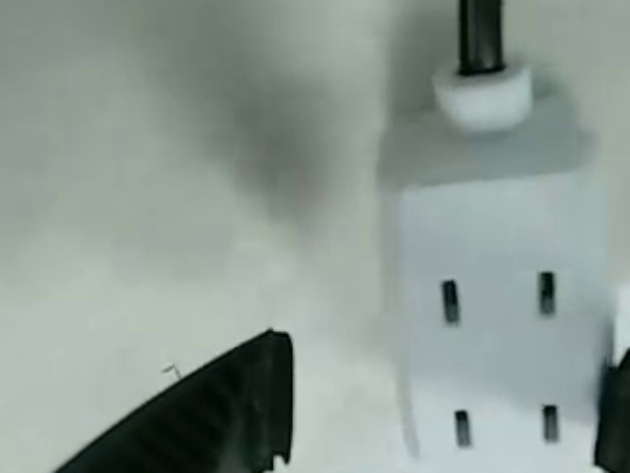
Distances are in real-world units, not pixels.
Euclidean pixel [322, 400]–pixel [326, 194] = 0.041 m
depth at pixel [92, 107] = 0.135 m
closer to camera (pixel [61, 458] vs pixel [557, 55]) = pixel [557, 55]
